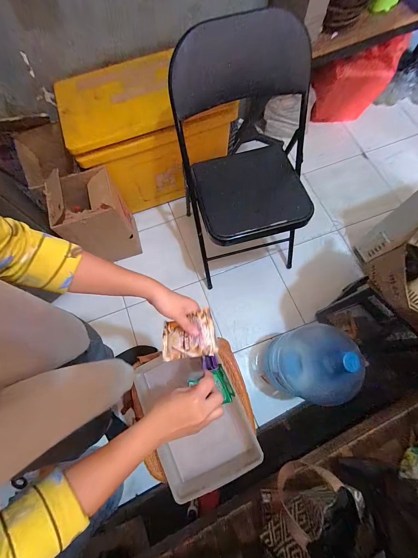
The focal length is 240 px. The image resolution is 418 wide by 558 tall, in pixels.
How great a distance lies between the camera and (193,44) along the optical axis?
0.69 metres

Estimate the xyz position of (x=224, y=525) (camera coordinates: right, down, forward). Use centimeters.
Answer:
(3.7, 58.4, 52.7)

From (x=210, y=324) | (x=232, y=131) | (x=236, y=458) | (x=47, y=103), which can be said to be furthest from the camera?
(x=232, y=131)

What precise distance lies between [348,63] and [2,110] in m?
1.57

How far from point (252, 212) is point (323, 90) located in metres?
0.84

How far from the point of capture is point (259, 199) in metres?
1.01

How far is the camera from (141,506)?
2.843 feet

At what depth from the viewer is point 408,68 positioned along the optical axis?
1448mm

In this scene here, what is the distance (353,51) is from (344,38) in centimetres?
7.2

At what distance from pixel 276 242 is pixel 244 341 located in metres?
0.49

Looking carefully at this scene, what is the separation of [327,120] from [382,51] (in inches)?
13.17

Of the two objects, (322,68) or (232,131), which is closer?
(322,68)

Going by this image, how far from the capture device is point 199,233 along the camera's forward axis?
104.6 centimetres

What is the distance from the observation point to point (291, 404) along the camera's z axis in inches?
39.61

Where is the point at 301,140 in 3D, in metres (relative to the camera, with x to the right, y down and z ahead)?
(0.328, -0.490, 0.906)

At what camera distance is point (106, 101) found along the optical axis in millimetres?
1026

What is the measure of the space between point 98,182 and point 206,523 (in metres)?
1.29

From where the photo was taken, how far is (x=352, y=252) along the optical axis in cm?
128.5

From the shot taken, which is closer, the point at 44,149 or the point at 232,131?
the point at 44,149

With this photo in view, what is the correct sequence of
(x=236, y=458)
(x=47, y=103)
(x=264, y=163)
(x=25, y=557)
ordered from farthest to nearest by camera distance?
(x=47, y=103), (x=264, y=163), (x=236, y=458), (x=25, y=557)

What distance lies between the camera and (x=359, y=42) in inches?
44.07

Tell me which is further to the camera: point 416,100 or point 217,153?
point 416,100

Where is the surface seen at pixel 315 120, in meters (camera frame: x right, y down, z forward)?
(0.608, -0.901, 1.472)
